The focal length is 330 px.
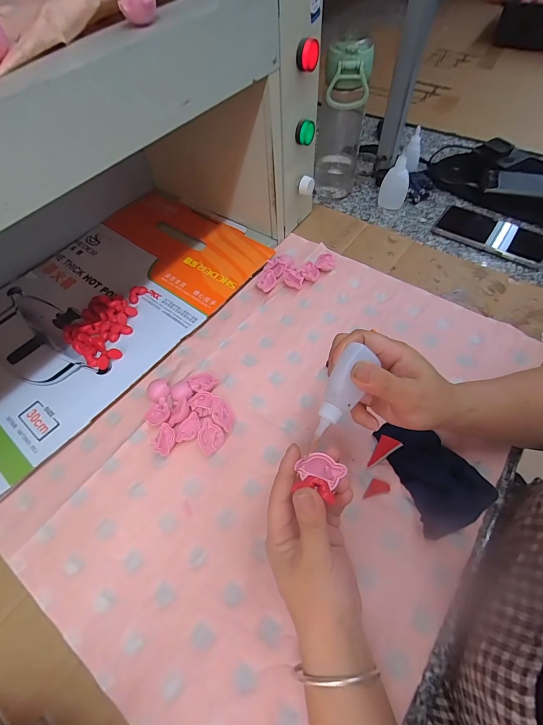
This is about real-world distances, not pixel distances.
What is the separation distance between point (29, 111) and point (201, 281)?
0.926 ft

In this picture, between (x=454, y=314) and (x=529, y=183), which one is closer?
(x=454, y=314)

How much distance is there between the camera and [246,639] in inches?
10.65

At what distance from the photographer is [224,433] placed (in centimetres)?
35.8

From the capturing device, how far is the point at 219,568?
0.986ft

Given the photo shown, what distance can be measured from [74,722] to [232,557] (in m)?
0.164

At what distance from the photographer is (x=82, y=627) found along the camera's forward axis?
0.918 ft

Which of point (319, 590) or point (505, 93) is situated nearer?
point (319, 590)

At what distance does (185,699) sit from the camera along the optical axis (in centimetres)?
25.0

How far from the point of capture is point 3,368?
0.412m

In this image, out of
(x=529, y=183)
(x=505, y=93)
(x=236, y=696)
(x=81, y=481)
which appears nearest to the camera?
(x=236, y=696)

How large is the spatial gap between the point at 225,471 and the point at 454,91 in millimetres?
970

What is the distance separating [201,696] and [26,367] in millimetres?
400

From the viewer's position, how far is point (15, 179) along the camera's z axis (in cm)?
22.2

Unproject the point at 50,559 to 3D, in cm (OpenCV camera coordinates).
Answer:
(-21.3, 19.0, 30.7)

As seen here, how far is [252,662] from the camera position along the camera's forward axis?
0.859ft

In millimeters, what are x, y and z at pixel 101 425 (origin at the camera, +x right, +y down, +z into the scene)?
(-195, 73, 371)

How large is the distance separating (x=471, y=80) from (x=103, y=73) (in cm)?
91.9

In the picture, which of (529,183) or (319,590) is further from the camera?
(529,183)

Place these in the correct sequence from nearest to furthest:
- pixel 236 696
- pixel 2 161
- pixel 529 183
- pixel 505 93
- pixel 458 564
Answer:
pixel 2 161
pixel 236 696
pixel 458 564
pixel 529 183
pixel 505 93

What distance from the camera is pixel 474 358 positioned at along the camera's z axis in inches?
16.45

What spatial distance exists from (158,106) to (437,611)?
489mm

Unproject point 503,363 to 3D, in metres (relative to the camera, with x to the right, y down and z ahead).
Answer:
(0.286, 0.002, 0.413)
